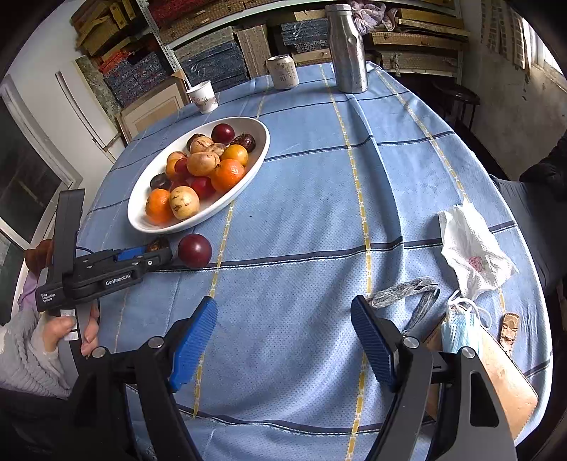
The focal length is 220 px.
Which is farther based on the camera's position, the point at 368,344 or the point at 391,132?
the point at 391,132

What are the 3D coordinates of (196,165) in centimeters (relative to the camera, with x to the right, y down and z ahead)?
(-11.2, -9.6, 24.9)

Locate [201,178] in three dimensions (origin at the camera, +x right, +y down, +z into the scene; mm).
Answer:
(-110, -83, 264)

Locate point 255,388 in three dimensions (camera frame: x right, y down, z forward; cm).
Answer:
(-2.6, 12.6, 15.7)

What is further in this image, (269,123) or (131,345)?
(269,123)

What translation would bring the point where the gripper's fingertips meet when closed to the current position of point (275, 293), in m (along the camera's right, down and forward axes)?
(-0.010, 0.012, 0.071)

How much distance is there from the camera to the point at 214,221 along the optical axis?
0.877ft

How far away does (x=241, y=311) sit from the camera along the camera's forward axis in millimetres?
199

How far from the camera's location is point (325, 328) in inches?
6.66

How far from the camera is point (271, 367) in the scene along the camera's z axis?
16.4cm

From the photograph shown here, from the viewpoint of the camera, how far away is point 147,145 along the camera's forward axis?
1.713 ft

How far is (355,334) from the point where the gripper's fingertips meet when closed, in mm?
75

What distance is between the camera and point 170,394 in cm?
5.1

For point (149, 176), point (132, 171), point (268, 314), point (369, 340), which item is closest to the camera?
point (369, 340)

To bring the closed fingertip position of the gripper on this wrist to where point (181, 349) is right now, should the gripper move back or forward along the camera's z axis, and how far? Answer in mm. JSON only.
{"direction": "back", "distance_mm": 56}

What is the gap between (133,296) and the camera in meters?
0.24

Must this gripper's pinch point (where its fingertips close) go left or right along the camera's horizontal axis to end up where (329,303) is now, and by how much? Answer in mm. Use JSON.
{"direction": "right", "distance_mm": 37}

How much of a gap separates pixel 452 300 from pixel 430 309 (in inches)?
0.96

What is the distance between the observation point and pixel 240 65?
101.2 centimetres

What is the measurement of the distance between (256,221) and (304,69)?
1.736ft

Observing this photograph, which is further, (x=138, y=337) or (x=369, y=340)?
(x=138, y=337)

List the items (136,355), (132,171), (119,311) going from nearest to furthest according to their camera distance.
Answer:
(136,355), (119,311), (132,171)

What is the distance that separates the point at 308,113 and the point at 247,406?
0.44 m

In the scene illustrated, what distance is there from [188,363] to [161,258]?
19.3 centimetres

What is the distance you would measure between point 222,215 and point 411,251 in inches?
8.73

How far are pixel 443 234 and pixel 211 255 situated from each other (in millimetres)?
246

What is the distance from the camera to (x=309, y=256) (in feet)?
0.69
